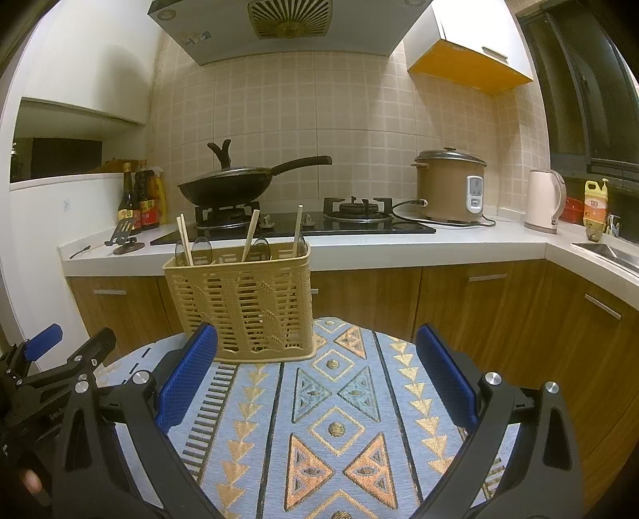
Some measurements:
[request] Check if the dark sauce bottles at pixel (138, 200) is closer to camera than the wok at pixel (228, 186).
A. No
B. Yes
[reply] A
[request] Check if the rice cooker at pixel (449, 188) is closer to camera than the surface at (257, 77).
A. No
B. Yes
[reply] B
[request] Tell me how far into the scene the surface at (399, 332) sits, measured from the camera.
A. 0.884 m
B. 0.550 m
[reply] B
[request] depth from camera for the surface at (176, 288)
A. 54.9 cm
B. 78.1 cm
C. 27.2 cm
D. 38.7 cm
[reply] C
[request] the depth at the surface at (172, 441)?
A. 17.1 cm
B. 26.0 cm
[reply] A
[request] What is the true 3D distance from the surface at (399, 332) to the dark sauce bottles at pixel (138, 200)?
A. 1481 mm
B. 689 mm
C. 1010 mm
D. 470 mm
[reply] C
